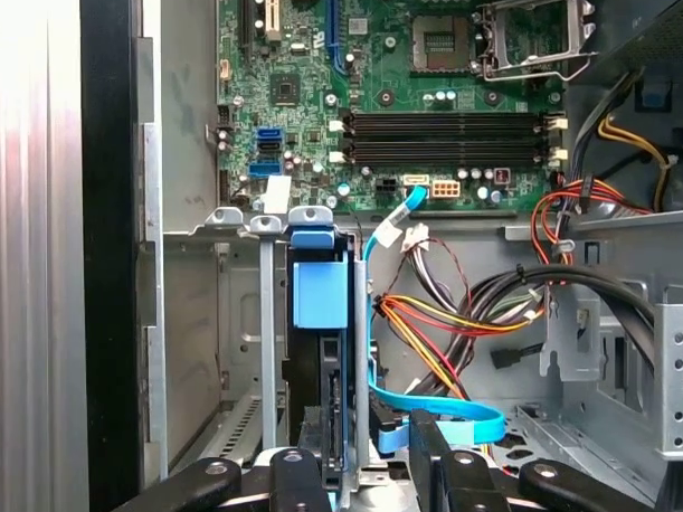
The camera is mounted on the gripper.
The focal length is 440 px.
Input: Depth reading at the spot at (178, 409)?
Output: 23.0 cm
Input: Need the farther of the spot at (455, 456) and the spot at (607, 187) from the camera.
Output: the spot at (607, 187)
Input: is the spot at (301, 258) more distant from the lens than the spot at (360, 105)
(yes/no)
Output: no
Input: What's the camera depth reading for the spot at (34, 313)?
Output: 33.6 cm
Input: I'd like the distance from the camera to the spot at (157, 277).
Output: 16.4 cm
